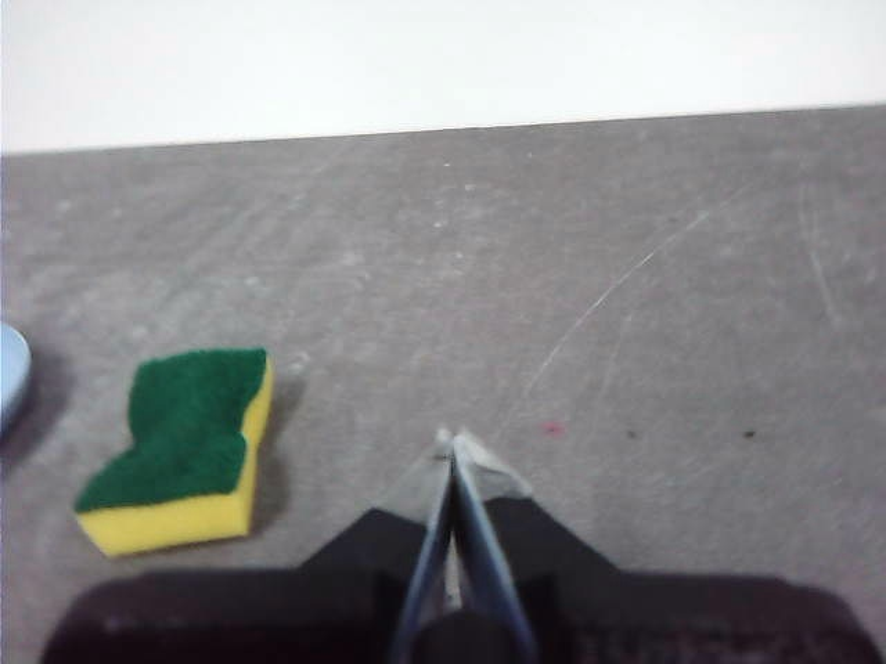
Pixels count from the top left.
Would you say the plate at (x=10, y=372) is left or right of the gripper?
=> left
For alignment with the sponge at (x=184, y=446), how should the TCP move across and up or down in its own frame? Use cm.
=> 11.8 left / 7.4 down
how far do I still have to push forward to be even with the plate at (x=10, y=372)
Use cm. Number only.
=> 22.3
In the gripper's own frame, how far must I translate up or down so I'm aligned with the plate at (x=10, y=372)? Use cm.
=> 8.6 down
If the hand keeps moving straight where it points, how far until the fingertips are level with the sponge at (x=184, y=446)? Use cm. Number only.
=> 12.3
